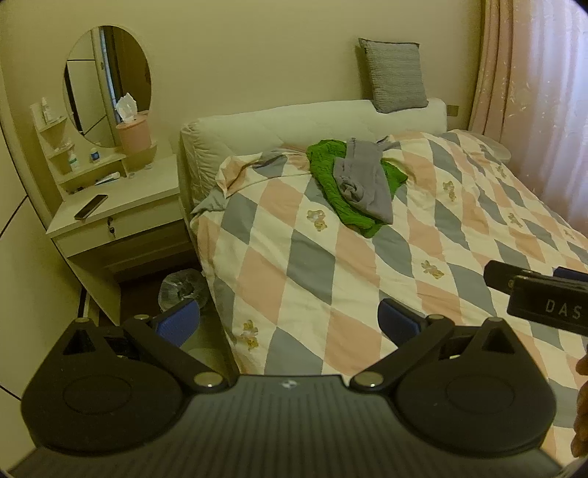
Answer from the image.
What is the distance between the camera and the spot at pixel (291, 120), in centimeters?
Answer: 111.1 centimeters
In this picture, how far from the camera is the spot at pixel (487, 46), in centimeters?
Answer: 120.5 centimeters
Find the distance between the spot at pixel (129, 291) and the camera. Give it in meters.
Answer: 1.357 meters
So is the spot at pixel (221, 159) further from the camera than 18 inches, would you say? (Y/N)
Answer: Y
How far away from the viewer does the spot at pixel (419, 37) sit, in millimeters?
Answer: 1177 millimeters
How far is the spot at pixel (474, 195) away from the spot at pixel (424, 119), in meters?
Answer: 0.679 meters
